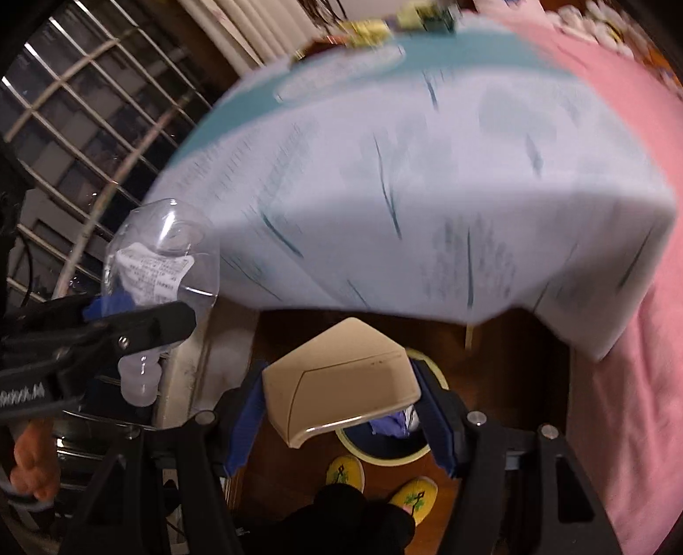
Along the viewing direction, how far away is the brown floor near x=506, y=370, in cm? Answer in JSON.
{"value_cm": 59.9}
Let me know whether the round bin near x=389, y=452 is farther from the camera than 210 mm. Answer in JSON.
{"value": true}
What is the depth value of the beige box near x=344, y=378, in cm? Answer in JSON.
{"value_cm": 10.1}
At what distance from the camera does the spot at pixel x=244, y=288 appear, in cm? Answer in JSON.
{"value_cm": 31.3}
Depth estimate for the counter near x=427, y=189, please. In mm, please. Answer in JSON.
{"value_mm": 141}
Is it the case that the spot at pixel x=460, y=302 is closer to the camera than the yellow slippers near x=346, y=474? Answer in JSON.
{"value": true}
